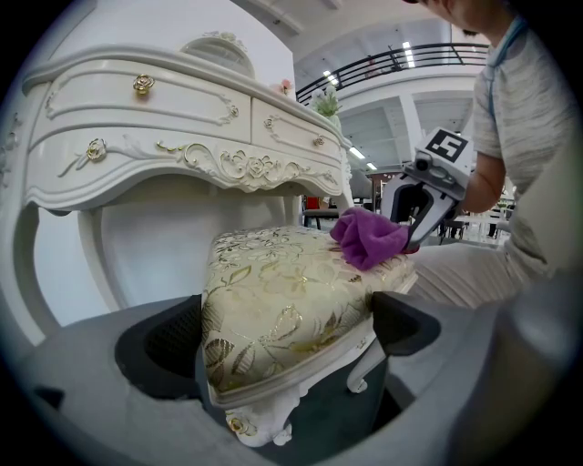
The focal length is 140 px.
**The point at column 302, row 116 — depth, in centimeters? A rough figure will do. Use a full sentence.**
The estimated depth of the point at column 302, row 116 from the camera is 32 cm.

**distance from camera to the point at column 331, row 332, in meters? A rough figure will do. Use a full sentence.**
Along the camera's viewing axis, the point at column 331, row 332 is 0.07 m out.

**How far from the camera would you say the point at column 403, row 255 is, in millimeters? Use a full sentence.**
The distance between the lens and the point at column 403, row 255 is 152 mm.

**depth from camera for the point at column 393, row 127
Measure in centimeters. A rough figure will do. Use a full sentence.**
The estimated depth of the point at column 393, row 127 from the camera is 243 cm.

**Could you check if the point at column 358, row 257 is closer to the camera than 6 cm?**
No.

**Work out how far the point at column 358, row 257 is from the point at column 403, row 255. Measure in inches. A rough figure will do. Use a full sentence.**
In the real scene, the point at column 358, row 257 and the point at column 403, row 255 are separated by 4 in, point to point.

